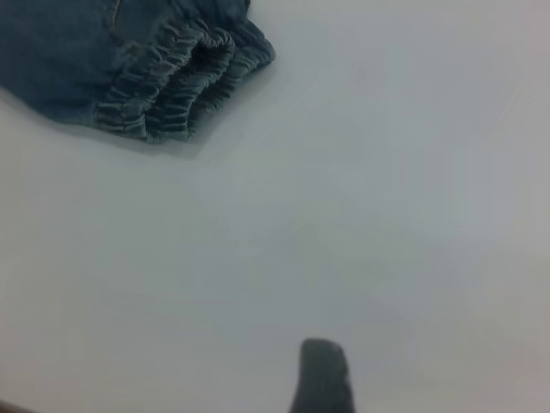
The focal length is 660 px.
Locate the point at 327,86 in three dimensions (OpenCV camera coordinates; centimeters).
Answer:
(4.3, -10.0, 55.4)

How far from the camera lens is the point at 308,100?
1.787ft

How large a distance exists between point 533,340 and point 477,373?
0.046 meters

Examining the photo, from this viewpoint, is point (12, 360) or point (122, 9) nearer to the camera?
point (12, 360)

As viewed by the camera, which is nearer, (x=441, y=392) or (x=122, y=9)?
(x=441, y=392)

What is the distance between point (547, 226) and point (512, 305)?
0.242ft

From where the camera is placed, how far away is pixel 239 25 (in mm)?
554

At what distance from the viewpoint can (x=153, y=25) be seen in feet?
1.740

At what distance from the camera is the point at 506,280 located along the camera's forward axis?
1.521ft

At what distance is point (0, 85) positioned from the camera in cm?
52.8

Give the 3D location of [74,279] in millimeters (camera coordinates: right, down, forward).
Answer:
(-136, 50, 446)

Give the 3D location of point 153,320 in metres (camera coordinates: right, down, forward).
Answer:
(-0.080, 0.075, 0.432)

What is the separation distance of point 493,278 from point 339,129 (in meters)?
0.162

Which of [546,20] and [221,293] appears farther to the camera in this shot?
[546,20]

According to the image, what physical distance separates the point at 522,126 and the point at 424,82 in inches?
3.35

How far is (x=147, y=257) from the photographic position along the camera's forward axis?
45.7cm

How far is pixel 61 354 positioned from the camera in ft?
1.367

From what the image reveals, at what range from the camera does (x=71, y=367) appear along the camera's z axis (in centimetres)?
41.3

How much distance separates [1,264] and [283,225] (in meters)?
0.198

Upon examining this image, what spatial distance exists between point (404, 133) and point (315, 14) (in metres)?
0.150

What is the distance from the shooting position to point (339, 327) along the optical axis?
1.432 ft
